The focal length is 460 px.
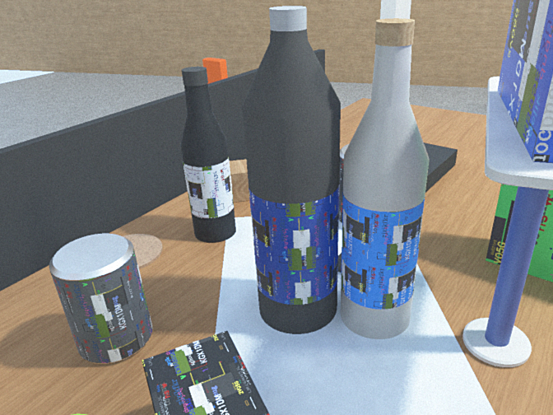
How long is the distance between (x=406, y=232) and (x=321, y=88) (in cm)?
14.9

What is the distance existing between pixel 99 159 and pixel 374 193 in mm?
556

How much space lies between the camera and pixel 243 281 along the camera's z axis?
56.6 centimetres

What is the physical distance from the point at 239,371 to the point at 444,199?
19.57 inches

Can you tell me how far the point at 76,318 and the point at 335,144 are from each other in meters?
0.285

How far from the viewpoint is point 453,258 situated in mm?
584

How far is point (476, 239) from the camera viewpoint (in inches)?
24.38

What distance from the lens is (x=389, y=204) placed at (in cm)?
39.2

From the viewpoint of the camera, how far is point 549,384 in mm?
405

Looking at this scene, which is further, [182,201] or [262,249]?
[182,201]

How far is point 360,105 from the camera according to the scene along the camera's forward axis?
3.930ft

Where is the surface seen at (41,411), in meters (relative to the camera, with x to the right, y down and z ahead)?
(-0.208, 0.180, 0.418)

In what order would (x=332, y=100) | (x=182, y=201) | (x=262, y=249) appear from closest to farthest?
(x=332, y=100) → (x=262, y=249) → (x=182, y=201)

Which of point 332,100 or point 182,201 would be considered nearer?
point 332,100

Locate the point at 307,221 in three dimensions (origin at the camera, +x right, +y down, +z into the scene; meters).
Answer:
(0.028, 0.013, 0.417)

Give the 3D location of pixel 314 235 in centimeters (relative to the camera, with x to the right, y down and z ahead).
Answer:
(3.6, 2.6, 42.7)

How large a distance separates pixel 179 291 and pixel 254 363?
0.497ft

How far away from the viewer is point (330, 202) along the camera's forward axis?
1.386 ft

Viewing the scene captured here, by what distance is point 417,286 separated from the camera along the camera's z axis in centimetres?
53.8

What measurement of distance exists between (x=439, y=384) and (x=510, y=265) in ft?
0.414

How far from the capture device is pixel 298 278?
446 millimetres

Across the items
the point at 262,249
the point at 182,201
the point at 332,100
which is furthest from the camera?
the point at 182,201
